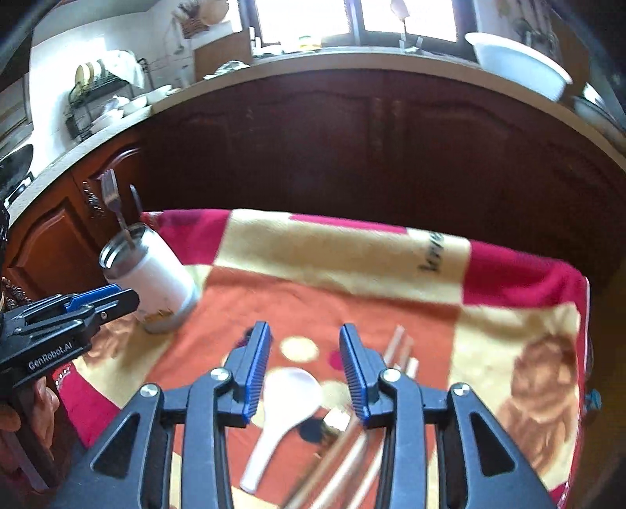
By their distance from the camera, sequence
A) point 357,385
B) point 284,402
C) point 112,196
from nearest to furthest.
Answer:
point 357,385 < point 284,402 < point 112,196

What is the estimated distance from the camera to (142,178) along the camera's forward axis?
0.715 meters

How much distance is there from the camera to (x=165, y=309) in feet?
0.882

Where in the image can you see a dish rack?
(106, 106)

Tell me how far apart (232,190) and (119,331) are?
2.125 ft

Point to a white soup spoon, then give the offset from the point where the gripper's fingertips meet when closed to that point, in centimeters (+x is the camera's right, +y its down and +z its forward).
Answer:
(286, 407), offset (-1.7, 10.0, 7.8)

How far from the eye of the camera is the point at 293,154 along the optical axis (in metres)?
0.643

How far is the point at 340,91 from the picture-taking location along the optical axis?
1.530ft

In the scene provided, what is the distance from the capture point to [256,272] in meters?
0.330

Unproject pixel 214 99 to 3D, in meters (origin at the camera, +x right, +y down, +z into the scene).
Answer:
(-0.269, -0.520, 0.568)

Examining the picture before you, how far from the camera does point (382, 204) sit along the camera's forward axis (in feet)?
2.156

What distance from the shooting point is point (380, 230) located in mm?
288

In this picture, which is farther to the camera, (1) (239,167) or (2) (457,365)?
(1) (239,167)

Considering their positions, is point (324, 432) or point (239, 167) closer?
point (324, 432)

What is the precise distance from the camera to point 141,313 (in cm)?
25.4

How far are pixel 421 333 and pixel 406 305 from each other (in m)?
0.039

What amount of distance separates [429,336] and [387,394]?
205 mm

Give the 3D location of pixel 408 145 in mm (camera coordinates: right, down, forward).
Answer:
(269, -309, 504)

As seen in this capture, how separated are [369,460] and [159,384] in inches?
10.01
